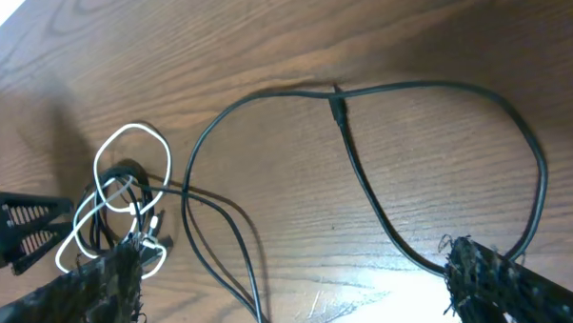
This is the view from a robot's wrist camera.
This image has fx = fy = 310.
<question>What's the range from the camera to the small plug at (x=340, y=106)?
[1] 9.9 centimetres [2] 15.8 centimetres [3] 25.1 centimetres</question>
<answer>3</answer>
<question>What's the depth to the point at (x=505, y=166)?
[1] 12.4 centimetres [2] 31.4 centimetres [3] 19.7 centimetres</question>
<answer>3</answer>
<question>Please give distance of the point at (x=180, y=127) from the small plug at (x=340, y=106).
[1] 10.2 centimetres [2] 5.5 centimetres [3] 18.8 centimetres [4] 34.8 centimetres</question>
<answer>3</answer>
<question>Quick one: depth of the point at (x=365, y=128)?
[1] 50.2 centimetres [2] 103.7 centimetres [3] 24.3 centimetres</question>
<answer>3</answer>
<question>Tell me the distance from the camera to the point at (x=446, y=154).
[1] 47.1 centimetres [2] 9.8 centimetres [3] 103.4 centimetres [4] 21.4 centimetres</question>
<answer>4</answer>
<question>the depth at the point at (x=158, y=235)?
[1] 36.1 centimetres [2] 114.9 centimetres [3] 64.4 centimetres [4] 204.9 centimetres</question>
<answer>1</answer>
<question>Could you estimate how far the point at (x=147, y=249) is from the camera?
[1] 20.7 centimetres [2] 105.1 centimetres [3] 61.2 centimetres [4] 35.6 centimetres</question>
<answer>4</answer>
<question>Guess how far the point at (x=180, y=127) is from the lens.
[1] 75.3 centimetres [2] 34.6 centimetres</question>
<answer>2</answer>
